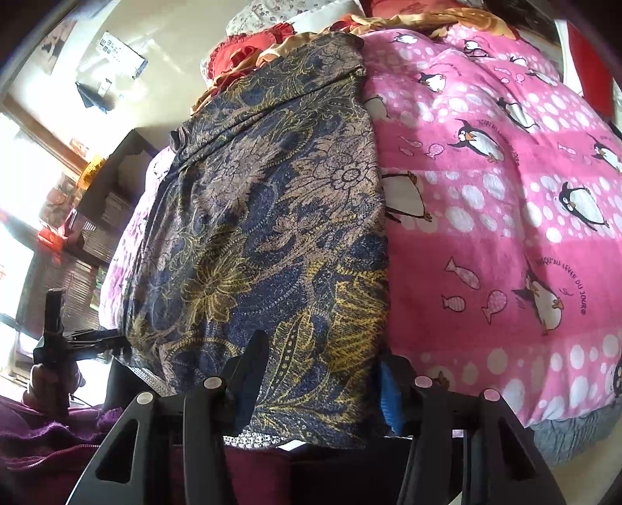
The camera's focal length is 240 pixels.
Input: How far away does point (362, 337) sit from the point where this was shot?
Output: It's roughly 0.117 meters from the lens.
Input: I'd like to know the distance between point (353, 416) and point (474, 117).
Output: Close to 0.263 meters.
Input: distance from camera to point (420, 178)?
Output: Roughly 0.158 meters from the viewpoint.
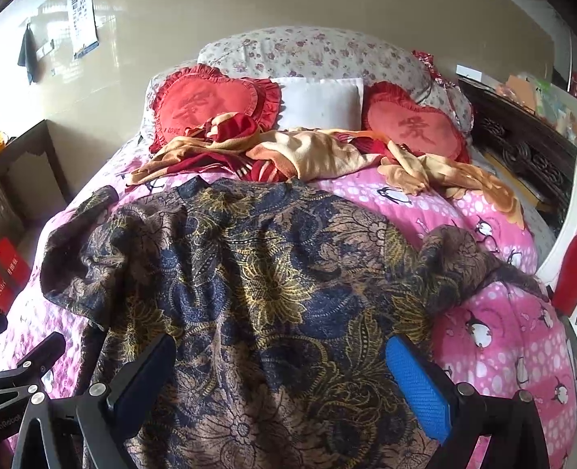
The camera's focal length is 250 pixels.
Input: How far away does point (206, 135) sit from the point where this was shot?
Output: It's roughly 0.410 meters from the lens.
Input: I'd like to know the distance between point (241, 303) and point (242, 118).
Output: Close to 0.308 meters.
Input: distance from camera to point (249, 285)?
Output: Roughly 0.251 meters from the viewpoint.
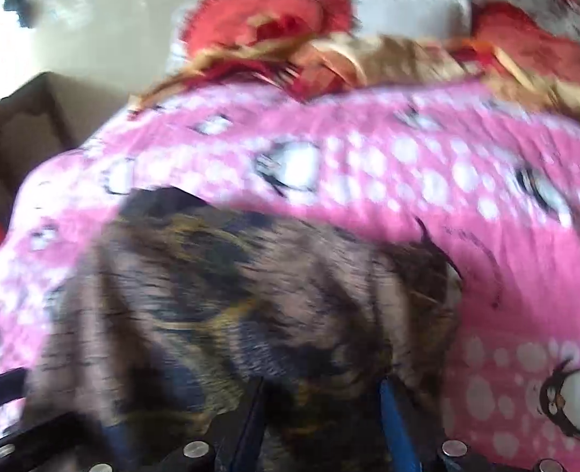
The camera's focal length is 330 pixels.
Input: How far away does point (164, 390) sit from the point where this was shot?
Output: It's roughly 0.126 meters from the lens.
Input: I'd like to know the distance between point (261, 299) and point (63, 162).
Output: Close to 0.427 meters.
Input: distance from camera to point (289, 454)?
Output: Roughly 0.096 meters from the viewpoint.
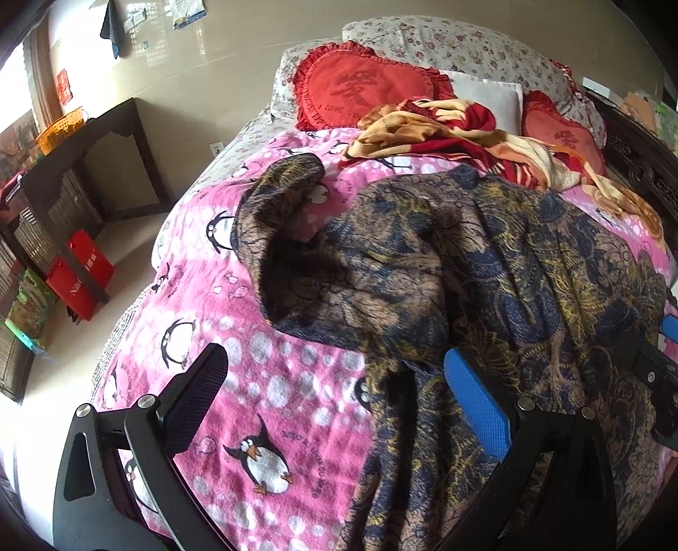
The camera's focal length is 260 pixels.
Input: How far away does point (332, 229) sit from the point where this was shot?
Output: It's roughly 0.219 meters from the lens.
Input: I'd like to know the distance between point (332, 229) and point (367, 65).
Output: Close to 0.625 meters.
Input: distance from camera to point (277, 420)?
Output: Roughly 0.166 meters from the viewpoint.
